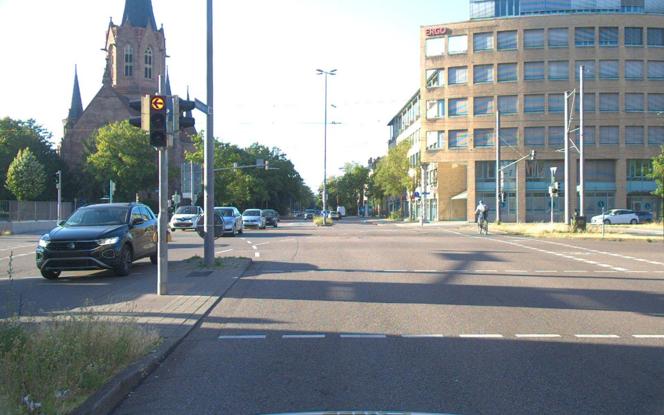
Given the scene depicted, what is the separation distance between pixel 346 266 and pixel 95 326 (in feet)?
27.7

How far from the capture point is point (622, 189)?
62284mm

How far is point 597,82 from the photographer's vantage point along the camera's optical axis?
205ft

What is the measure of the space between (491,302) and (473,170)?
57415 millimetres

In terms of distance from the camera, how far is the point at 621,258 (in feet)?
51.6

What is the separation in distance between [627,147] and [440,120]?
20.8 metres

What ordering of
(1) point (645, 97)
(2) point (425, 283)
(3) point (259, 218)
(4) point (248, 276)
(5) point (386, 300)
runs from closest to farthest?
(5) point (386, 300) < (2) point (425, 283) < (4) point (248, 276) < (3) point (259, 218) < (1) point (645, 97)

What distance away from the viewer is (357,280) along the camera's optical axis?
11.1 meters

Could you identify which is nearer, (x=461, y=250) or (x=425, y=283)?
(x=425, y=283)

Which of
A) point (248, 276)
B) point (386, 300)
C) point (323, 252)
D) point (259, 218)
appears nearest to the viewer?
point (386, 300)

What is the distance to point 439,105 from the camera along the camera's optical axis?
66091mm

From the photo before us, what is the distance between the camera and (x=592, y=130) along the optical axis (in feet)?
205

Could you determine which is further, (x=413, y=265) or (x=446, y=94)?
(x=446, y=94)

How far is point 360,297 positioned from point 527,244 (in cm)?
1314

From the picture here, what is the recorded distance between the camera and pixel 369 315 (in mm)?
7697

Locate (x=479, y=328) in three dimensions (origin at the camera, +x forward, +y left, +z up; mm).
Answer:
(6899, -1751, -1458)

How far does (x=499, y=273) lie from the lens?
40.2ft

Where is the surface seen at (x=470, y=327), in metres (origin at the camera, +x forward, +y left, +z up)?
(7.04, -1.68, -1.48)

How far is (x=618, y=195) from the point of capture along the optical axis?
62.4 m

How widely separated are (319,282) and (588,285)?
513 cm

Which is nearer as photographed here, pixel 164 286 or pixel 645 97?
pixel 164 286

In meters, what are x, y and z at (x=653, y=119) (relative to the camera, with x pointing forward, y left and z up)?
(62.64, -35.48, 9.08)

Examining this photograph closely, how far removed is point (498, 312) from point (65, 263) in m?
8.95
